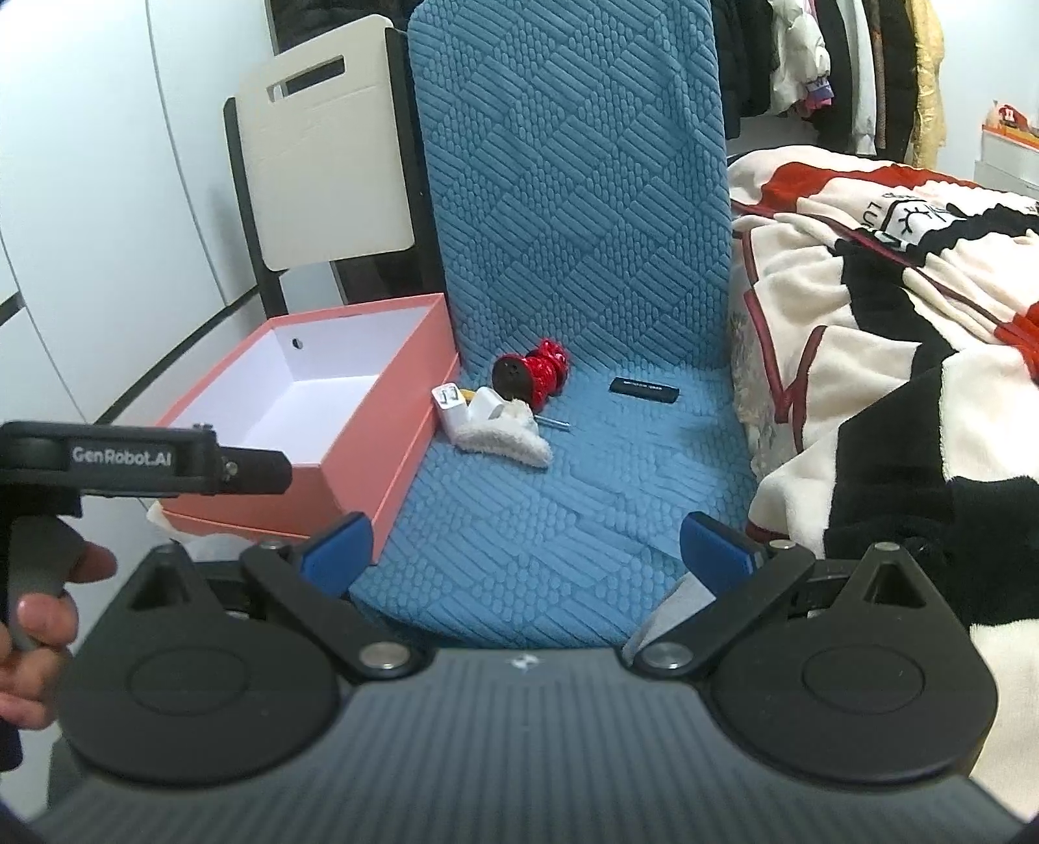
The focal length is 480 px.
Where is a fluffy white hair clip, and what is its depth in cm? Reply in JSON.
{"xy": [510, 442], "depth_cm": 48.8}
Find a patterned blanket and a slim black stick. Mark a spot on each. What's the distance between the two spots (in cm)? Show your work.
Patterned blanket: pixel (910, 311), depth ≈ 28.1 cm
Slim black stick: pixel (644, 387), depth ≈ 56.0 cm
Offset across the image ≈ 16.7 cm
Depth offset = 56.0 - 28.1 = 27.9 cm
Straight-line distance = √(offset across the image² + depth offset²) = √(16.7² + 27.9²) = 32.5 cm
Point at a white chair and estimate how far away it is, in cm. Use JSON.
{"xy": [324, 150], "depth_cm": 56.4}
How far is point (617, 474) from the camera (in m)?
0.461
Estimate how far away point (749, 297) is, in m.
0.388
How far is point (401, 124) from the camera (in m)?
0.518
